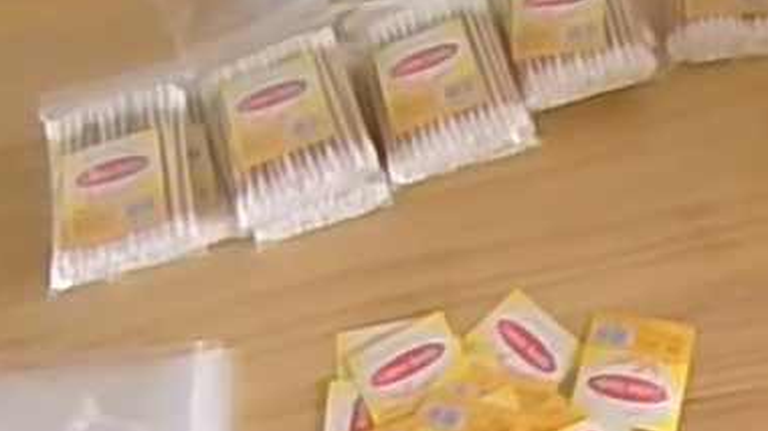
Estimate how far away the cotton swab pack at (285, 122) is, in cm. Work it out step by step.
Edges: (259, 49), (320, 229)
Physical span ≈ 7.5 cm
Span in the image = sqrt((320 - 259)^2 + (229 - 49)^2) = 190 px
Focal length ≈ 1370 px
Distance = focal length * physical span / span in the image = 1370 * 7.5 / 190 = 54.1 cm
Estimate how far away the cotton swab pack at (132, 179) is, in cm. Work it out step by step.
Edges: (101, 84), (146, 268)
Physical span ≈ 7.4 cm
Span in the image = sqrt((146 - 101)^2 + (268 - 84)^2) = 189 px
Distance = focal length * physical span / span in the image = 1370 * 7.4 / 189 = 53.6 cm
